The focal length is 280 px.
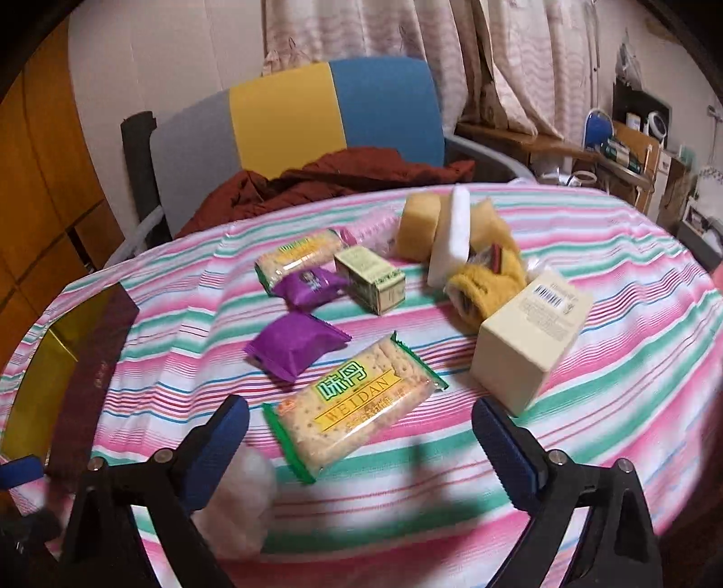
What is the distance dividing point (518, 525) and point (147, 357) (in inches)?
13.97

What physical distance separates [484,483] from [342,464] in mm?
86

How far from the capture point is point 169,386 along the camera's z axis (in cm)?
20.5

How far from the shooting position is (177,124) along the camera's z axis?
27.32 inches

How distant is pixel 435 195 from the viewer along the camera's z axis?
27.6cm

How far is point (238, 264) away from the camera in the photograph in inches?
13.38

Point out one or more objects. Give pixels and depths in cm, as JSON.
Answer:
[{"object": "yellow sponge", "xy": [420, 225], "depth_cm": 25.4}, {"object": "rust-red garment", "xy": [338, 181], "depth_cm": 53.6}, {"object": "cracker pack", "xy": [356, 407], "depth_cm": 16.0}, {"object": "small green box", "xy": [371, 280], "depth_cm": 22.8}, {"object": "chair", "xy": [288, 117], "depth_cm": 75.2}, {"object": "white block", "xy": [450, 240], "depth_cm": 22.1}]

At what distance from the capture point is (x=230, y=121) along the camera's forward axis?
725 millimetres

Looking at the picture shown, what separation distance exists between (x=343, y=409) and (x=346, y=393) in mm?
11

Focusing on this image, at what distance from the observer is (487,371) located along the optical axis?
0.167 metres

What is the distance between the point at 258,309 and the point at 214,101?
0.980m

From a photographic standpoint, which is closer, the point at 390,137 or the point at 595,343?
the point at 595,343

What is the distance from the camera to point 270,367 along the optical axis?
19.3 cm

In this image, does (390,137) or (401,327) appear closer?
(401,327)

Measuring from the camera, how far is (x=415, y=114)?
0.801m

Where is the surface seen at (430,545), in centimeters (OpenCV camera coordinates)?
(3.9, 12.4, 10.9)

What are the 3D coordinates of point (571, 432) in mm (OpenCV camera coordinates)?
(145, 79, 136)

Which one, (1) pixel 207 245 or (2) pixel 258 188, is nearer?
(1) pixel 207 245
